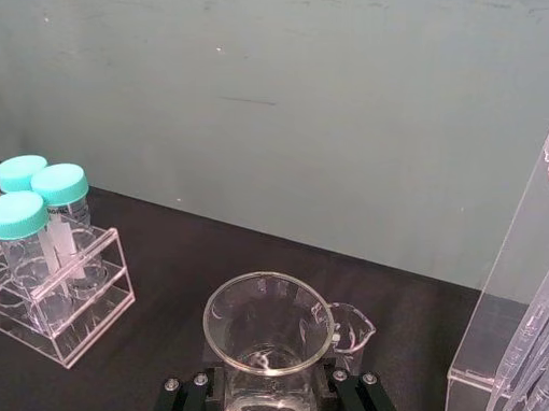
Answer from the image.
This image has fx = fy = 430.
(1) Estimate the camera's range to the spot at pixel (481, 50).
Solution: 58.7 centimeters
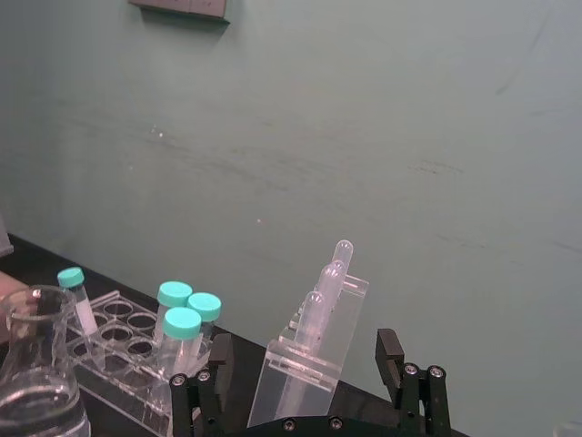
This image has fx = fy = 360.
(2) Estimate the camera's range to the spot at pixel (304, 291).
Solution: 88.8 centimeters
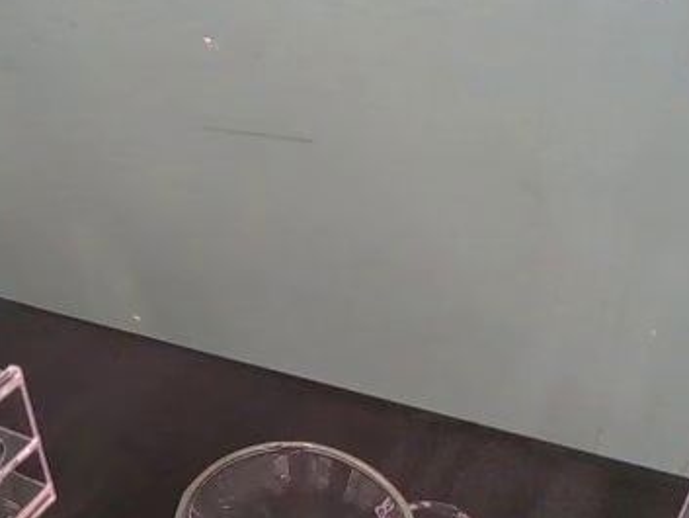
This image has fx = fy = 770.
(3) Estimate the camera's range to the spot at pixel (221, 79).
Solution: 76.0 centimeters
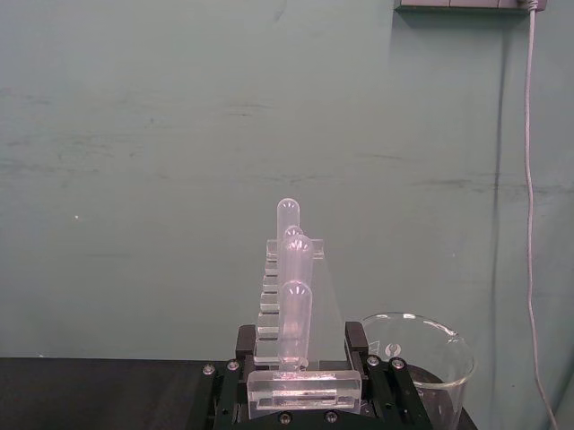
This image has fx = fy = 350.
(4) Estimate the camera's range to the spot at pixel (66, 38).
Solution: 63.8 centimeters
